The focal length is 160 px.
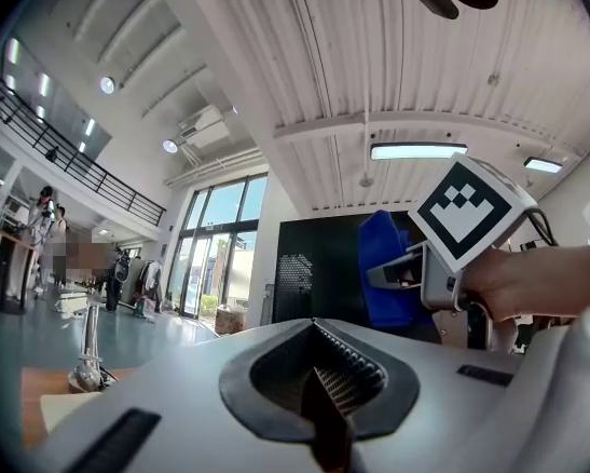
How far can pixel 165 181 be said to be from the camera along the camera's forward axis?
17.390 ft

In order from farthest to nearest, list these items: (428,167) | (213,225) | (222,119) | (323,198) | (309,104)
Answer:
(213,225), (222,119), (323,198), (428,167), (309,104)

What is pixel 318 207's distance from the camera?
3399 mm

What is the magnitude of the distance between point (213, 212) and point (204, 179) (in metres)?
1.33

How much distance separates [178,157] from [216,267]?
4658 mm

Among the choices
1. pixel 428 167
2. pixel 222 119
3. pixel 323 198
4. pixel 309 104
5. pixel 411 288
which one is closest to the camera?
pixel 411 288

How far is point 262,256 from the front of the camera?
3.57 metres

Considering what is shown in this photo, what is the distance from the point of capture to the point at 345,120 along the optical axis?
1.49 meters

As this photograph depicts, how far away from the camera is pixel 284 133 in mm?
1685

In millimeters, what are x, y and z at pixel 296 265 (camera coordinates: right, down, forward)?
(2, 51, 289)

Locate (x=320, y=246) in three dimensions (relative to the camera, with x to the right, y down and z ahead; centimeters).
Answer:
(4.6, 1.8, 28.7)

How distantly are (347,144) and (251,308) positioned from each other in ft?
11.05

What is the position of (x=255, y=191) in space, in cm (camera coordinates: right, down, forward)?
(-122.3, -136.0, 488.0)

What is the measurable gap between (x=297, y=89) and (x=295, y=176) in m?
1.16

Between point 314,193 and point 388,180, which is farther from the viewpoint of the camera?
point 314,193

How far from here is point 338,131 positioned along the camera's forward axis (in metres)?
1.56

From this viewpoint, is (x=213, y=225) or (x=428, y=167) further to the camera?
(x=213, y=225)

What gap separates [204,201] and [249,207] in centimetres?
212.1

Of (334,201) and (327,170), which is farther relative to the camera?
(334,201)

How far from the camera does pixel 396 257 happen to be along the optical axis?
18.0cm

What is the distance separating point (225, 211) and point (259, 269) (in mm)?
2502

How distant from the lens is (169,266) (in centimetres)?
479.4

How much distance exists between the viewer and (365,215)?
0.28m
